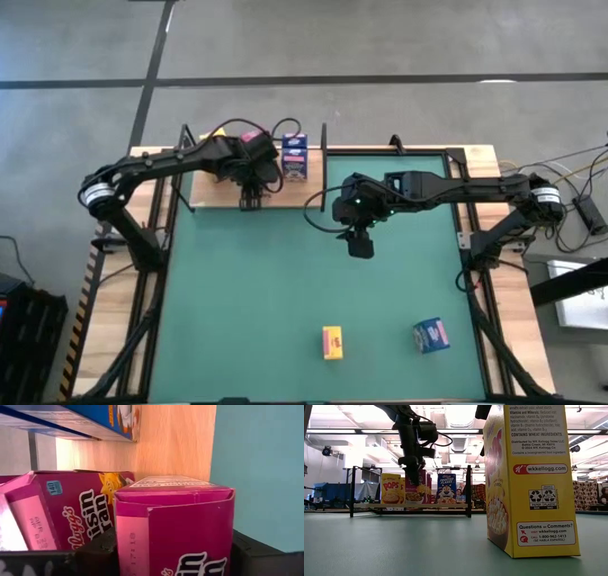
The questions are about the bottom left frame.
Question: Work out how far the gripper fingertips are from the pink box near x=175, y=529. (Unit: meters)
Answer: 0.059

